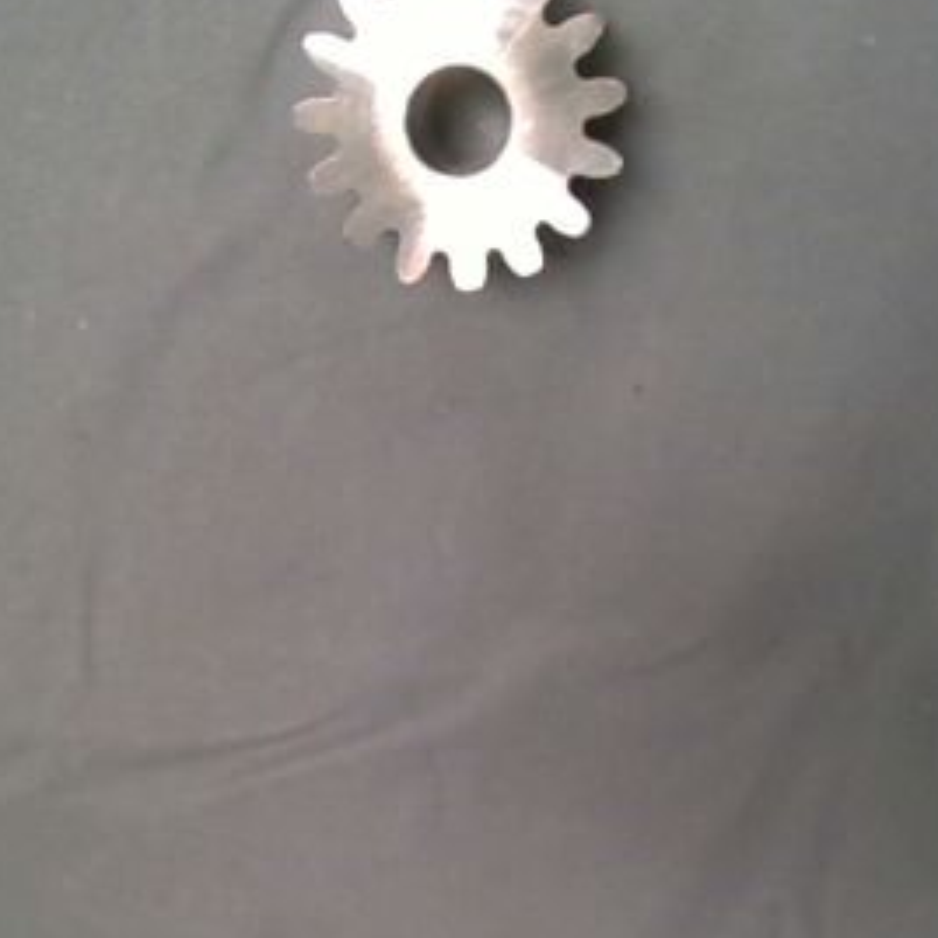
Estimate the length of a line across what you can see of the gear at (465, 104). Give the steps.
Physical size ≈ 3.9 cm
Opposite edges: (352, 210), (549, 26)
Size in pixels = √((549 - 352)² + (210 - 26)²) = 270 px
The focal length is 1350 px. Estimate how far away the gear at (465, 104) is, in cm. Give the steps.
Distance from the camera = focal length × physical size / size in pixels = 1350 × 3.9 / 270 = 19.5 cm
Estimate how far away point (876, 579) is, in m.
0.257
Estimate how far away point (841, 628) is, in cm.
26.2
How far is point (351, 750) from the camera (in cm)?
28.6
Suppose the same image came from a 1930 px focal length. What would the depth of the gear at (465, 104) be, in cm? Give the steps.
Distance from the camera = focal length × physical size / size in pixels = 1930 × 3.9 / 270 = 27.9 cm
